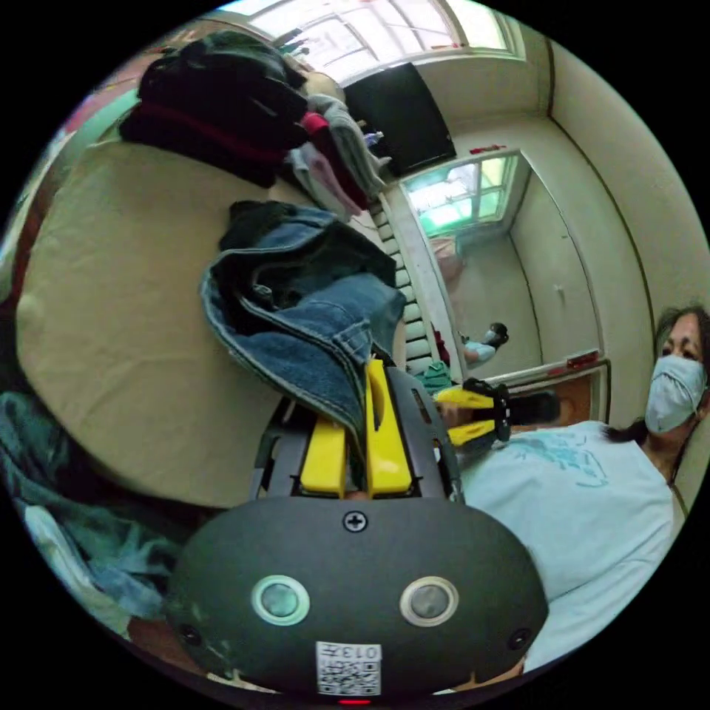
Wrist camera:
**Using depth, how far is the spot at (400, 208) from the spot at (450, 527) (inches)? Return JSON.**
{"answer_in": 82.3}

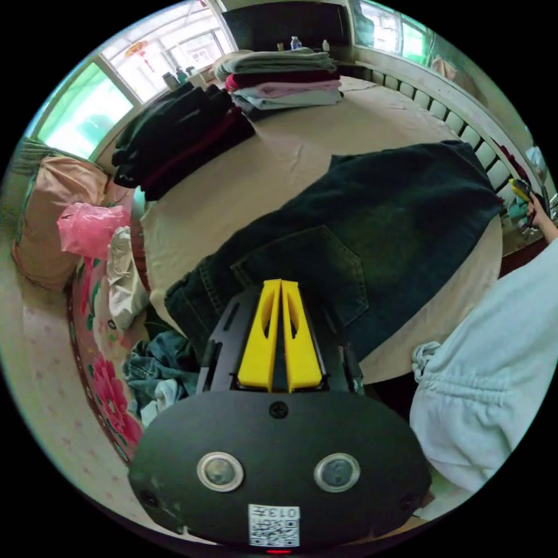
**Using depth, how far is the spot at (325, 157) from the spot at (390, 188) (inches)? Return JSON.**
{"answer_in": 7.2}

